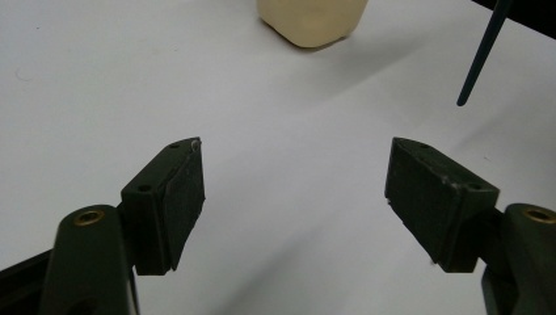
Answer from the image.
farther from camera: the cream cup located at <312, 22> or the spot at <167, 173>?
the cream cup located at <312, 22>

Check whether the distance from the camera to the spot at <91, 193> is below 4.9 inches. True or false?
false

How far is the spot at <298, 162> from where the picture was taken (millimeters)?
191 millimeters

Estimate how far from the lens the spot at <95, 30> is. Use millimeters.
243 millimeters

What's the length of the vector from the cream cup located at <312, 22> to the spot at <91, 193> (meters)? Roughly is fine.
0.21 meters

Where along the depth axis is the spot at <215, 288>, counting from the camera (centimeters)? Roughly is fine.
14 centimeters

